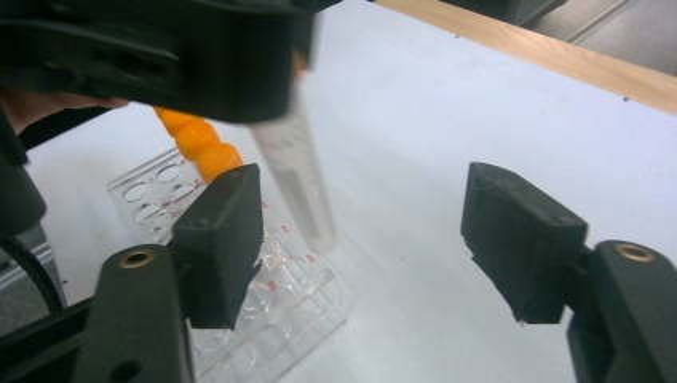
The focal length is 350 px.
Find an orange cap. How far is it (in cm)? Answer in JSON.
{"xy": [219, 158], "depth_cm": 16.5}
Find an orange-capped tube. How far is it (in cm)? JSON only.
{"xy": [173, 123], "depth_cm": 17.0}
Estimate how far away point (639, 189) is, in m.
0.273
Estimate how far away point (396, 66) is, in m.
0.415
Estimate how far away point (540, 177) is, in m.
0.290
